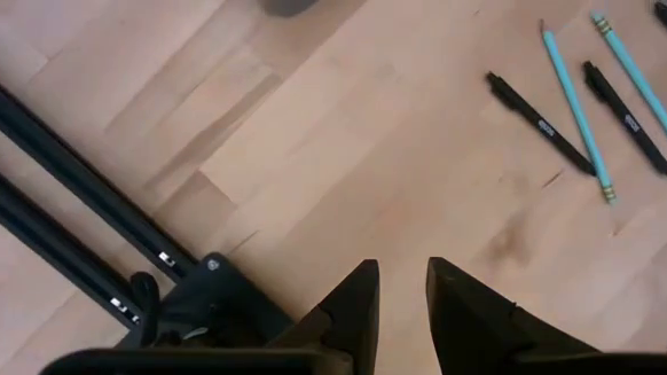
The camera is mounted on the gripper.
If this image is rotated 90 degrees counterclockwise, would the pencil at (577,109) end up above or below the gripper? Answer: above
Suppose a check flags an error unless the pencil at (577,109) sits right of the gripper from the camera's view. Would the check pass? Answer: yes
Would it be wrong to say the gripper is to the right of the pen at (540,119) in the wrist camera image? Answer: yes
Does dragging the pen at (540,119) rightward take it away from the middle of the image? Answer: yes
